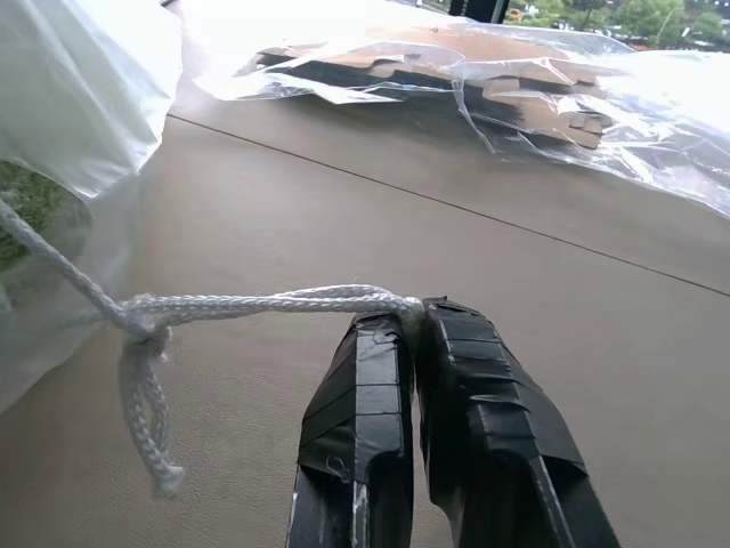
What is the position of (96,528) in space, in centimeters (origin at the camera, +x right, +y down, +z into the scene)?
(-5.7, 5.5, 9.7)

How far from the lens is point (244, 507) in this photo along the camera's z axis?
0.337 feet

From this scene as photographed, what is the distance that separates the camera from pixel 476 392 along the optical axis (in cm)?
6.4

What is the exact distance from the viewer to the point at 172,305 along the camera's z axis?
87 mm

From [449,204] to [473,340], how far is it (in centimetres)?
15.3

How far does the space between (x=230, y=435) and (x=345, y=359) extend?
5.9cm

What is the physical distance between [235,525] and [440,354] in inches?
2.58

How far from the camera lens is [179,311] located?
88 mm

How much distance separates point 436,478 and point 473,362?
0.062ft

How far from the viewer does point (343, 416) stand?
61 millimetres

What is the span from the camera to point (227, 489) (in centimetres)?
10.5

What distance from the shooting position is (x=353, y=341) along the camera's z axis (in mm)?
75

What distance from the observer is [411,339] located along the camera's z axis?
83 mm

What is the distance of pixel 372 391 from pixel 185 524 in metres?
0.066

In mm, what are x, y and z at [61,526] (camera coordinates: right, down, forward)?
(-65, 55, 97)

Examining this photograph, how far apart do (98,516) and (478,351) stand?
9.1cm

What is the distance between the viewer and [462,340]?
0.073 m

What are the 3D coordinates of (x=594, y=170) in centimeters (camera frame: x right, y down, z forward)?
(14.0, -6.1, 26.5)
